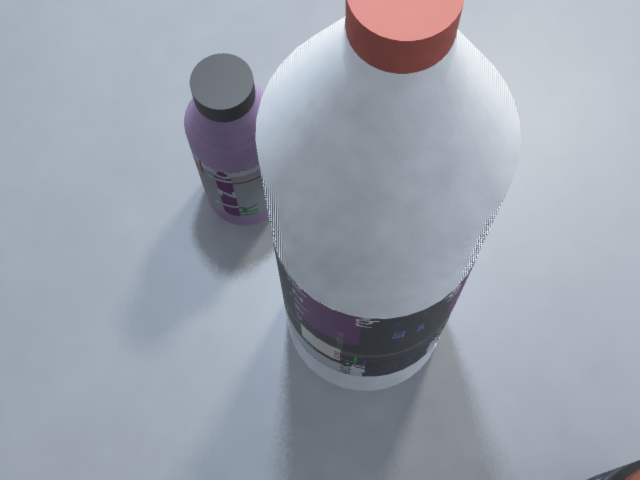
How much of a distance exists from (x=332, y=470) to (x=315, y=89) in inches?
11.11

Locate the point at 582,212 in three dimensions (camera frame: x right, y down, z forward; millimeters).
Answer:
(155, -16, 542)

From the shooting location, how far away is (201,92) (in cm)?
42.7

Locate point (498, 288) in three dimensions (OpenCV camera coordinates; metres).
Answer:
(0.103, 0.028, 0.526)

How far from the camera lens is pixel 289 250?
33.4 centimetres

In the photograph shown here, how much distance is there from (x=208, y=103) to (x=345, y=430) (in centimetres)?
19.5

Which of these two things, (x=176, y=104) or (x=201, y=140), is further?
(x=176, y=104)

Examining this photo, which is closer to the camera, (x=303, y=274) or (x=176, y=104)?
(x=303, y=274)

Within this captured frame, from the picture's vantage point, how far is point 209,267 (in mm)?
533

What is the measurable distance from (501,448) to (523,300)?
85 mm

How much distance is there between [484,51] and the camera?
1.901 feet

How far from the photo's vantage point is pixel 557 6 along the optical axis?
1.936 ft

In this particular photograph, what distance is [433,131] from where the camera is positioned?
259 millimetres

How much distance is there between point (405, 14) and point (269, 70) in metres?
0.36

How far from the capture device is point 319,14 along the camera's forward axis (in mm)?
590

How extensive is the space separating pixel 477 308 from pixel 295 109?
0.28 metres

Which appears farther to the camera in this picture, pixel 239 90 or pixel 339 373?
pixel 339 373

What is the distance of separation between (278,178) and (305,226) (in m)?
0.02

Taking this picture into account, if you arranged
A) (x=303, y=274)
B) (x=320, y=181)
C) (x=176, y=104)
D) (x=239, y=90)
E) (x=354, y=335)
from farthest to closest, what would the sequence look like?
(x=176, y=104)
(x=239, y=90)
(x=354, y=335)
(x=303, y=274)
(x=320, y=181)

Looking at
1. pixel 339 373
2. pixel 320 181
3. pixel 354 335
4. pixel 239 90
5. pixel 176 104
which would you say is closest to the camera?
pixel 320 181

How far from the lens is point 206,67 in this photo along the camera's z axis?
1.414 feet

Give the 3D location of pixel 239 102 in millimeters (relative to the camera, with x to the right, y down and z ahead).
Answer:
(-37, -64, 425)

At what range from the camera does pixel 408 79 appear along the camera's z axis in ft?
0.79
